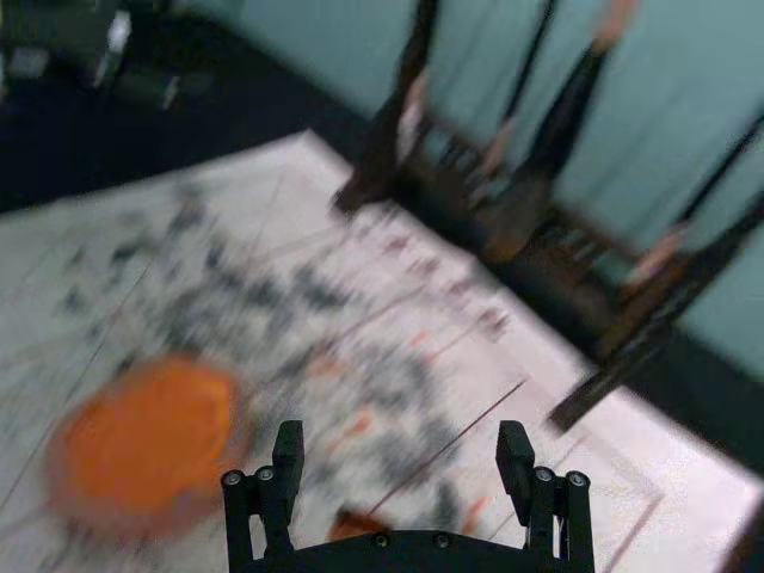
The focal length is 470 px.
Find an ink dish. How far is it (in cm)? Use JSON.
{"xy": [149, 449], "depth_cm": 24.2}
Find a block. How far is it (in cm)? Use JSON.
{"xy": [355, 523], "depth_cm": 20.6}
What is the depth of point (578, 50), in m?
0.372
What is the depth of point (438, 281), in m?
0.377
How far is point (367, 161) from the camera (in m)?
0.403
